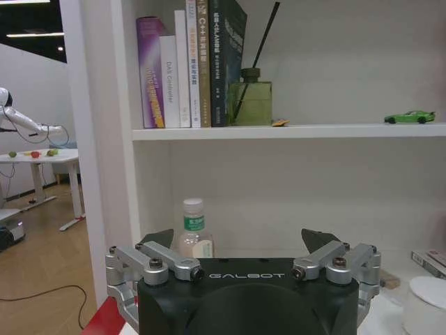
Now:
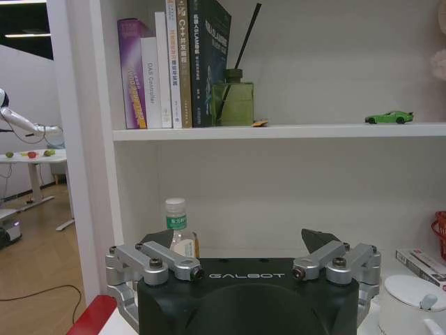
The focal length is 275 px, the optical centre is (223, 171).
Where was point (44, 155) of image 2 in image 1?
[48, 155]
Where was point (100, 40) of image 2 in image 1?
[121, 39]
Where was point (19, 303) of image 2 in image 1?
[24, 303]
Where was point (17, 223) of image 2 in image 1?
[20, 223]
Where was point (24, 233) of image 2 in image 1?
[27, 233]
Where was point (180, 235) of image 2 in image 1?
[197, 236]
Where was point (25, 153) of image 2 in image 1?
[28, 153]
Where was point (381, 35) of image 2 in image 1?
[398, 35]
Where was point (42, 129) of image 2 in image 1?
[46, 129]
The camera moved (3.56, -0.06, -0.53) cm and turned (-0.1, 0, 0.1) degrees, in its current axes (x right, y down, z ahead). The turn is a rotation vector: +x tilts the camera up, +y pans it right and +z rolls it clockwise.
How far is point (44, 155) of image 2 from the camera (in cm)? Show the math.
In image 1: (48, 155)
Lens distortion: small
With the camera's turn undone = (48, 155) rotated by (0.1, 0, -0.1) degrees = (48, 155)
Parallax in x = 48 − 44 = 4 px, too small to triangulate
Depth ≈ 306.2 cm
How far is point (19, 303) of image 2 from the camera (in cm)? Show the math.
In image 1: (24, 303)
Lens distortion: small
With the camera's turn undone = (24, 303) rotated by (0.1, 0, -0.1) degrees = (24, 303)
Parallax in x = 24 − 19 = 5 px, too small to triangulate
Depth ≈ 171.5 cm
